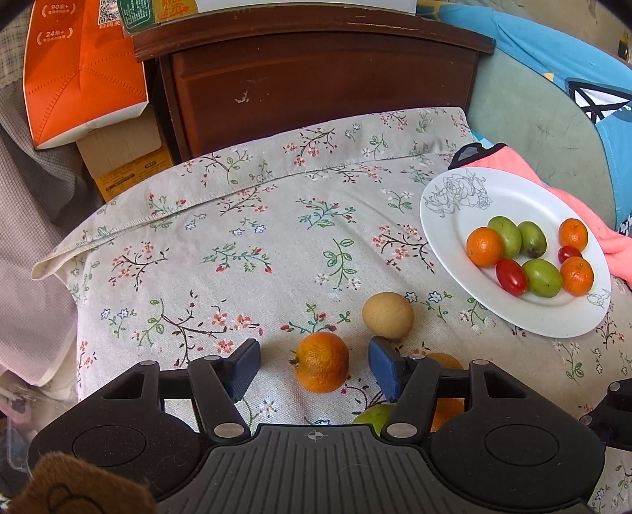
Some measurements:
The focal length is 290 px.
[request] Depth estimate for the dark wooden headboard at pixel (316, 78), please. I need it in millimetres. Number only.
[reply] 268
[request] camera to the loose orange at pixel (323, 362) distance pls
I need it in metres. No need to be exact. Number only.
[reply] 0.14
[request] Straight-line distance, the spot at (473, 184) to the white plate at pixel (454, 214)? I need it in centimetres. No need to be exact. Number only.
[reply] 6
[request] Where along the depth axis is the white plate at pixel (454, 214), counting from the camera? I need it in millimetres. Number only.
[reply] 235
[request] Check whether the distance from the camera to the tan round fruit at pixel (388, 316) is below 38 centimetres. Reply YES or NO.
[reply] YES
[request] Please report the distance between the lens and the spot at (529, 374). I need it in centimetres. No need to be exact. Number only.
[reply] 14
